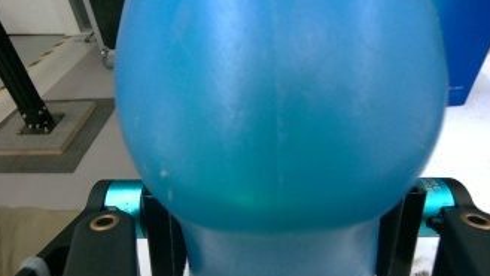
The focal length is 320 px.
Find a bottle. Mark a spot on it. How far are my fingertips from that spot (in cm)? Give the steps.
Where the fingertips would meet: pixel (260, 161), depth ~ 11.2 cm
Bottle: pixel (277, 99), depth ~ 4.6 cm
Ahead = object depth - fingertip depth = 4.6 - 11.2 = -6.6 cm
Right of the fingertips ~ -0.3 cm
Down from the fingertips ~ -1.3 cm
Distance = sqrt(ahead**2 + right**2 + down**2) = sqrt((-6.6)**2 + (-0.3)**2 + (-1.3)**2) = 6.7 cm
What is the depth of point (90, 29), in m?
2.813
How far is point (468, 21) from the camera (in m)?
0.339
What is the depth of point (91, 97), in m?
1.867
